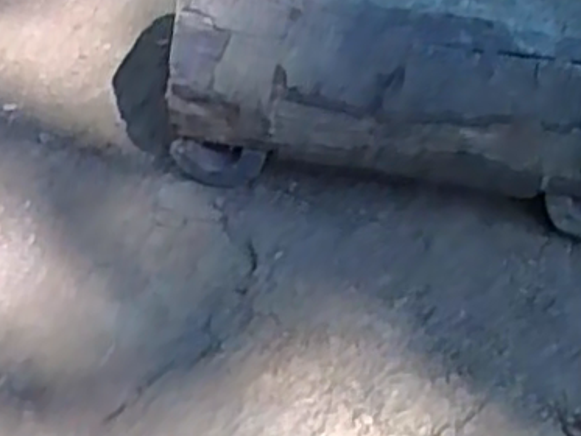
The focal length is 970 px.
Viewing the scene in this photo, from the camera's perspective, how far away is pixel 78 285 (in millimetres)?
570

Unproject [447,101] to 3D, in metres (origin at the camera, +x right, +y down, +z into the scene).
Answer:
(0.086, -0.064, 0.526)

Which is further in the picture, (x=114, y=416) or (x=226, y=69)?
(x=226, y=69)

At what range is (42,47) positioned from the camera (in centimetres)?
74.4

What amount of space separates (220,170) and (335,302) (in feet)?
0.40

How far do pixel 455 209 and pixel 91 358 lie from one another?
22.6 centimetres

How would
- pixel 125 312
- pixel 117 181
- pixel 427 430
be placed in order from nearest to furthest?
pixel 427 430 < pixel 125 312 < pixel 117 181

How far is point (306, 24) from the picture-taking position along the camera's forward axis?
0.54m

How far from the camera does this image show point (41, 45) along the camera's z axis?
0.74m

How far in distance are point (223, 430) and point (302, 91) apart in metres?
0.19

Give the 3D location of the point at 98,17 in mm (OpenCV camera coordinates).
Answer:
(-148, -155, 755)

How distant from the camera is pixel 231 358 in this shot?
520 mm

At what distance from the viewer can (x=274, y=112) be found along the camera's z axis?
560 millimetres

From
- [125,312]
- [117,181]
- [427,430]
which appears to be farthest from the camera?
[117,181]

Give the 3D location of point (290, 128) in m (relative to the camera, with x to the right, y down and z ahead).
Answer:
(0.000, -0.052, 0.564)

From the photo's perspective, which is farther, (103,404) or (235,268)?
(235,268)

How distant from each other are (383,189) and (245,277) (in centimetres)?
10.5

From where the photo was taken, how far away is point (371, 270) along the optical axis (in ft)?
1.82

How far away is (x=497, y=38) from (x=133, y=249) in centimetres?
24.6

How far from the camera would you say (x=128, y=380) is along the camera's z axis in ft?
1.69

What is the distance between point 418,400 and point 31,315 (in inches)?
8.84

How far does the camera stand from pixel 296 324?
1.744 ft

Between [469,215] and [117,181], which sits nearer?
[469,215]
